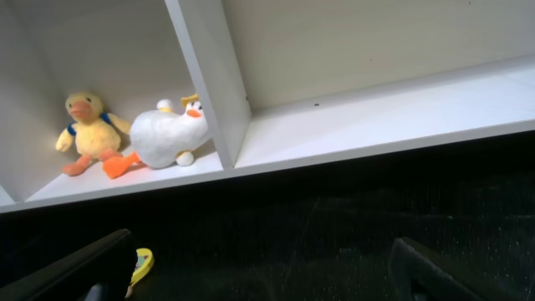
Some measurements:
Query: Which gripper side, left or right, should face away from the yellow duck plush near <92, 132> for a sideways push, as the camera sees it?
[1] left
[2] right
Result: [2] right
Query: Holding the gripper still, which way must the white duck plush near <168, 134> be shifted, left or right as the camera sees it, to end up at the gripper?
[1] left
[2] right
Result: [2] right
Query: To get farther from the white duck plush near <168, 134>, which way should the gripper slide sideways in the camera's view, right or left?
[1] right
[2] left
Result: [1] right
